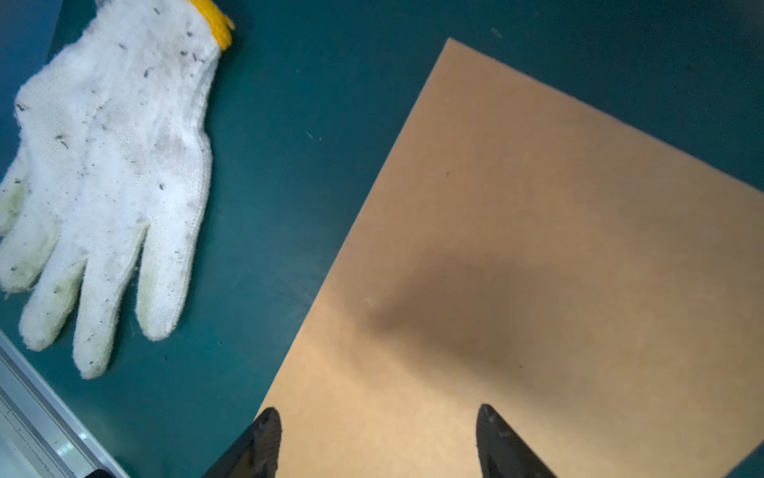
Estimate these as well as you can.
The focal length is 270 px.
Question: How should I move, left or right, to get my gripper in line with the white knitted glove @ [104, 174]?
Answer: left

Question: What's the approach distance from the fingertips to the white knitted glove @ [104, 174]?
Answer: 3.8 inches

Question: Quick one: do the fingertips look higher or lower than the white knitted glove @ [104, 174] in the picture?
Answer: lower

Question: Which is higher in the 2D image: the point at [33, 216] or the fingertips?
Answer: the point at [33, 216]

